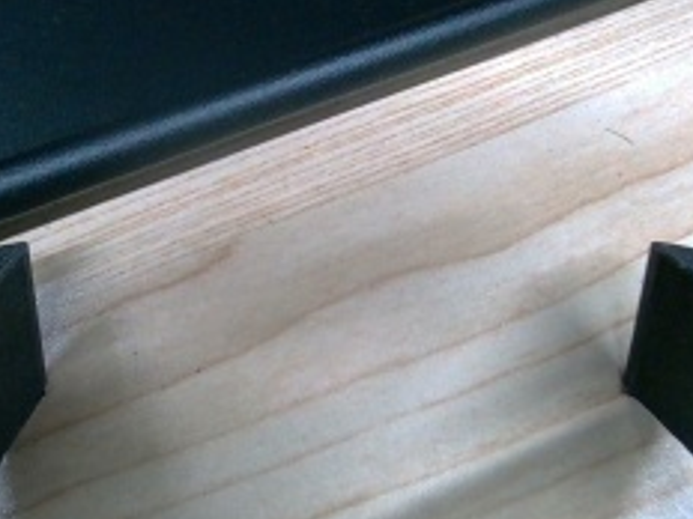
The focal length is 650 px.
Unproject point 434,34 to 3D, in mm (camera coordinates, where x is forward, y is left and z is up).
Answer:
(139, -18, 48)

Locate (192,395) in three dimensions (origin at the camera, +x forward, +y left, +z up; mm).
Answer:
(118, 29, -25)

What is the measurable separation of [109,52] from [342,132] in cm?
5.7

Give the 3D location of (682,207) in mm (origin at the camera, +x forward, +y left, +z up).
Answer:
(143, -69, 11)

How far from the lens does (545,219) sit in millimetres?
139

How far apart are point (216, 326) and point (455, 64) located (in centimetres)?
7.9

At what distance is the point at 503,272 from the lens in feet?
0.438

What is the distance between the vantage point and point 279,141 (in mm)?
139

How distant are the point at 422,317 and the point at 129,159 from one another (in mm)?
65

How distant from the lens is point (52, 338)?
0.390 ft

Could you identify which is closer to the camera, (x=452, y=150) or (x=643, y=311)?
(x=643, y=311)

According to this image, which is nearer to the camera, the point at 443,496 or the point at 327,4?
the point at 443,496

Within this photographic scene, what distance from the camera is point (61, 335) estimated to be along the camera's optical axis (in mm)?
119

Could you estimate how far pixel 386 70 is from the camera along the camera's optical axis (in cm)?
13.7

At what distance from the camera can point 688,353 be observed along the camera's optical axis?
3.57 inches

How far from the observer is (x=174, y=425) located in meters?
0.116

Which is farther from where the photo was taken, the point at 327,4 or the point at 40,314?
the point at 327,4

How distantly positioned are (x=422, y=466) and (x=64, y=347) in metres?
0.070

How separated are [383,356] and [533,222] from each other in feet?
0.141

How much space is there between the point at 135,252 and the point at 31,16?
68mm

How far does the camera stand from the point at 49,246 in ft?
0.411
